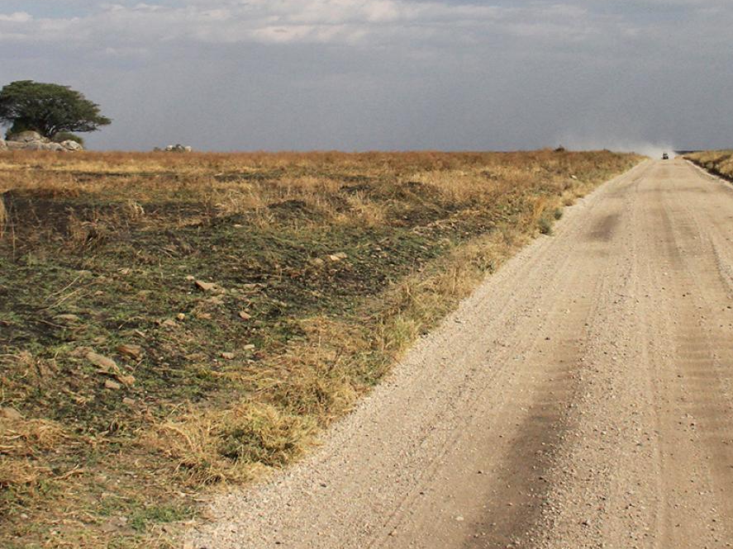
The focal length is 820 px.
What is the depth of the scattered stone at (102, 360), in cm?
720.3
